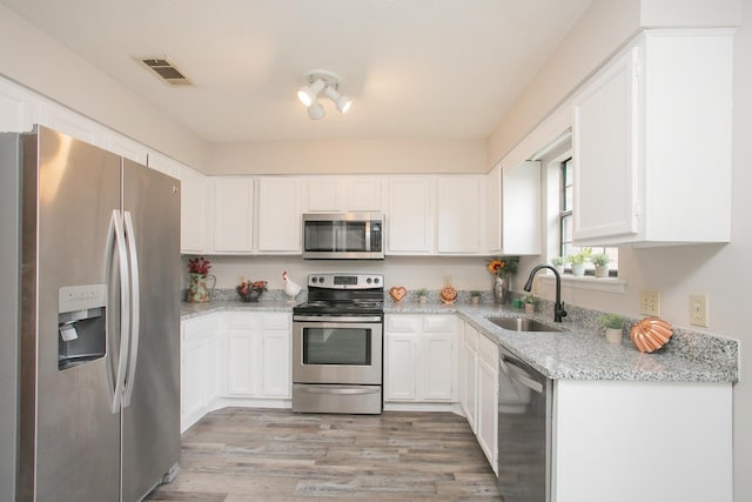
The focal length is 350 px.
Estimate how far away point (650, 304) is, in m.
1.574
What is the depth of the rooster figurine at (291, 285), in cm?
344.2
